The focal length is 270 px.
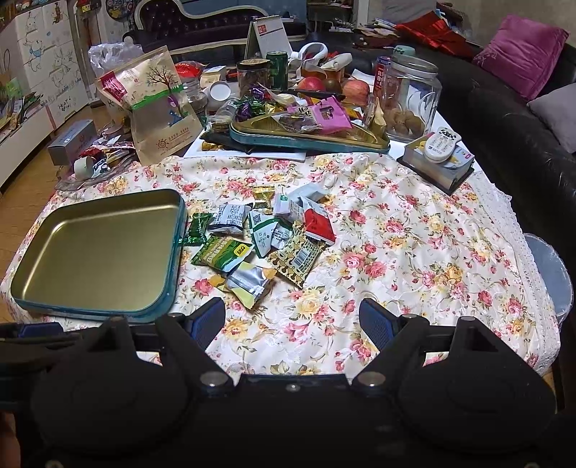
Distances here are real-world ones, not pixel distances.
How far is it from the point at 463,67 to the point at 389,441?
4.779ft

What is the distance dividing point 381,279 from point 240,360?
0.603 ft

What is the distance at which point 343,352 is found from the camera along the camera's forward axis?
9.74 inches

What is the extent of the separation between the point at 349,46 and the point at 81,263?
4.458 ft

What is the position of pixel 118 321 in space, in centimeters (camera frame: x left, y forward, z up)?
(6.2, 7.6, -3.0)

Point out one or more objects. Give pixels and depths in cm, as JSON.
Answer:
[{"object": "floral woven cloth", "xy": [396, 252], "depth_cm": 32.8}]

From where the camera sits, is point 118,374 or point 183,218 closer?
point 118,374

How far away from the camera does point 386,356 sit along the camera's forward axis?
0.216ft

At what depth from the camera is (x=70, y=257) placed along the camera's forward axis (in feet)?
1.026

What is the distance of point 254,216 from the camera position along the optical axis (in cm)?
34.1

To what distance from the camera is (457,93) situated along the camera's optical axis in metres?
0.884

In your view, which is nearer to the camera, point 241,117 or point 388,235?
point 388,235

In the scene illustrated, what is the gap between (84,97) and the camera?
5.600ft

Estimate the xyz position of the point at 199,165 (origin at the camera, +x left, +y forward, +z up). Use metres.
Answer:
(0.164, 0.430, 0.122)

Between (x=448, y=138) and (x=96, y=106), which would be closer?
(x=448, y=138)

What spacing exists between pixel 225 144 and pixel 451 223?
0.418 metres

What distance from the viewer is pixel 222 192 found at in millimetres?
406

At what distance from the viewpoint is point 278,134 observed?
430 millimetres
